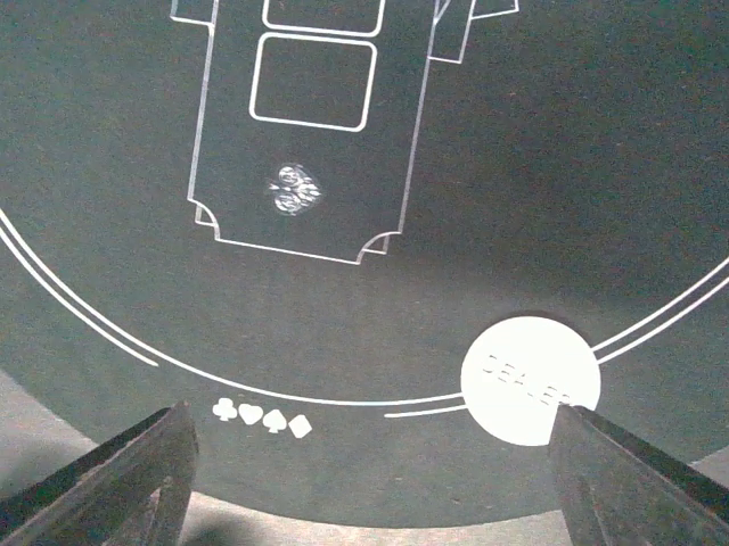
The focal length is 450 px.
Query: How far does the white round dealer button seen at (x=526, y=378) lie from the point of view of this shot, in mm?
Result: 161 millimetres
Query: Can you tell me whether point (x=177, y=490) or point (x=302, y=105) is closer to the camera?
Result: point (x=177, y=490)
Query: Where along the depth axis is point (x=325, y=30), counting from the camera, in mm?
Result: 167 millimetres
